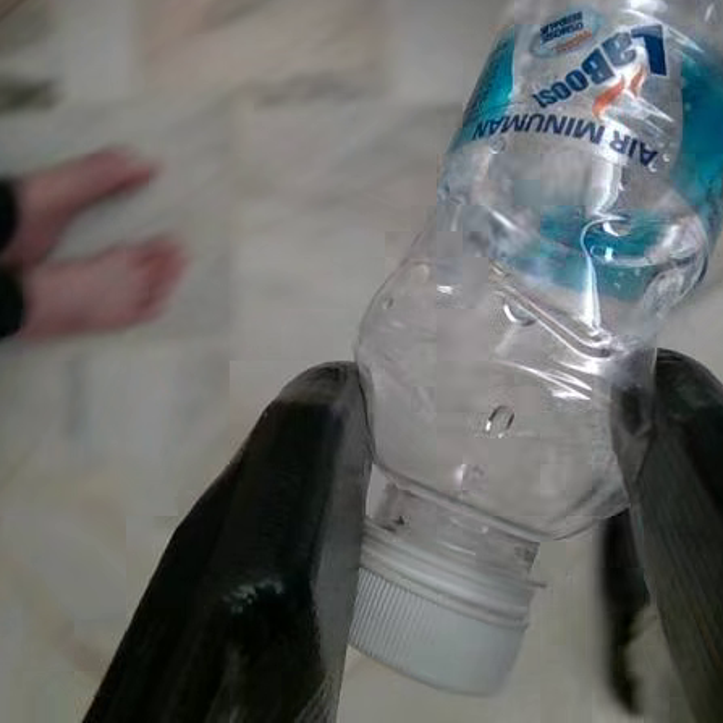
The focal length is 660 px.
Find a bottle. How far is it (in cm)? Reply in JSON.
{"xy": [596, 156], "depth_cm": 9.9}
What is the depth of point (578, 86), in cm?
10.2
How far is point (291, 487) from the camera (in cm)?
6.8
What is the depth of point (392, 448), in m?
0.098
